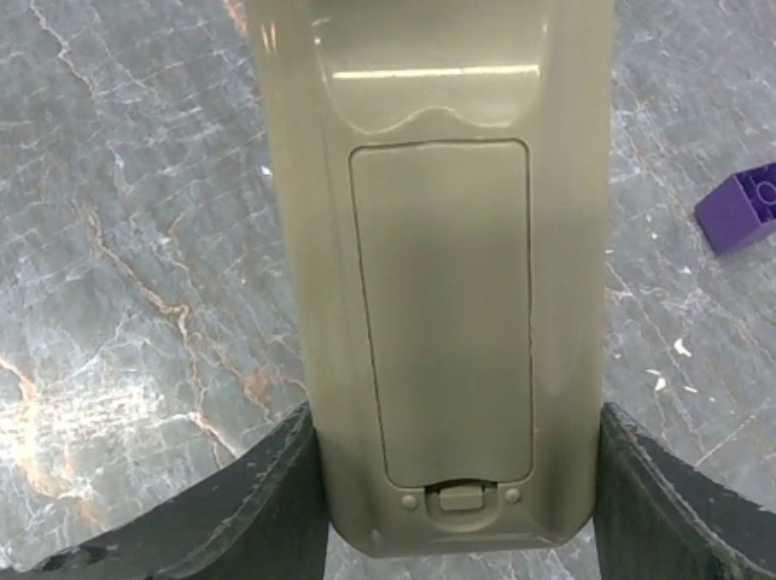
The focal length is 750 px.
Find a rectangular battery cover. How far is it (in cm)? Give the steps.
Position in the image: (441, 209)
Endpoints: (369, 316), (530, 313)
Apparent size = √((530 - 369)² + (316 - 313)²) = 161 px
Actual size ≈ 2.4 cm
Distance from the camera = focal length × actual size / apparent size = 750 × 2.4 / 161 = 11.2 cm
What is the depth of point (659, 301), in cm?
39.7
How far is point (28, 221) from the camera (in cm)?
31.8
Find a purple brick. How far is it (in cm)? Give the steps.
Position in the image: (752, 204)
Endpoints: (729, 178), (762, 237)
Apparent size = √((762 - 729)² + (237 - 178)²) = 68 px
Actual size ≈ 3.5 cm
Distance from the camera = focal length × actual size / apparent size = 750 × 3.5 / 68 = 38.6 cm
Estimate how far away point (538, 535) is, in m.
0.13
